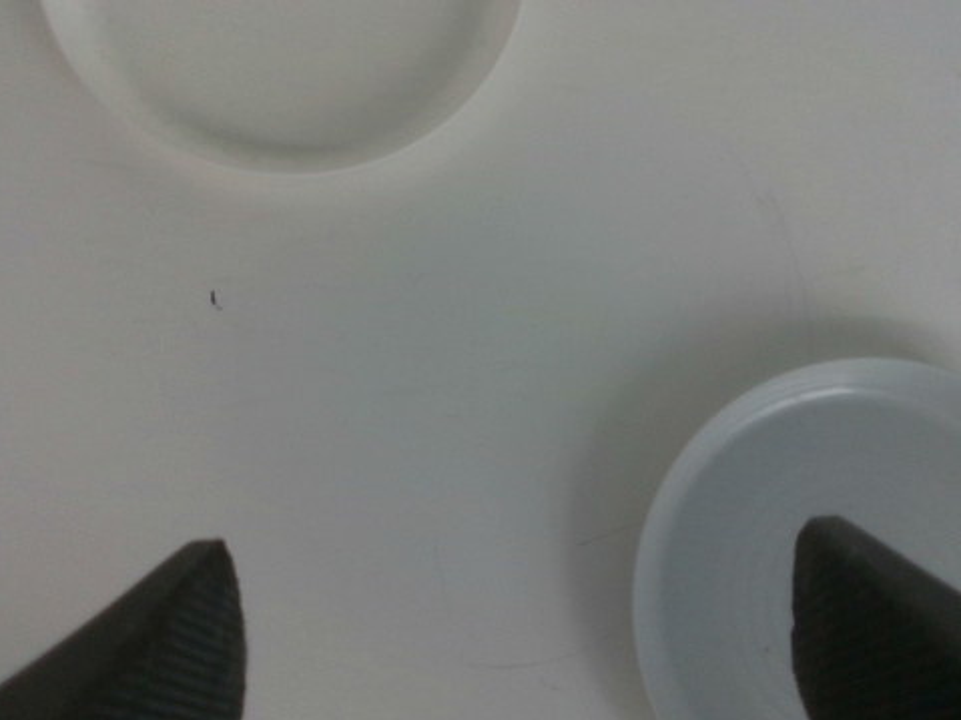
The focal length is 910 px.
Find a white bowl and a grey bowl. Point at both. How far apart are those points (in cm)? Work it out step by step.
White bowl: pixel (281, 73), depth: about 36.1 cm
Grey bowl: pixel (917, 474), depth: about 34.8 cm
Gap in the image plane: about 29.1 cm
Depth gap = 36.1 - 34.8 = 1.3 cm
Distance = sqrt(gap in the image plane^2 + depth gap^2) = sqrt(29.1^2 + 1.3^2) = 29.1 cm
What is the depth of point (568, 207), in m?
0.362
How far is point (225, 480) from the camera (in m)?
0.337
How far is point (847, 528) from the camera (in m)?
0.111
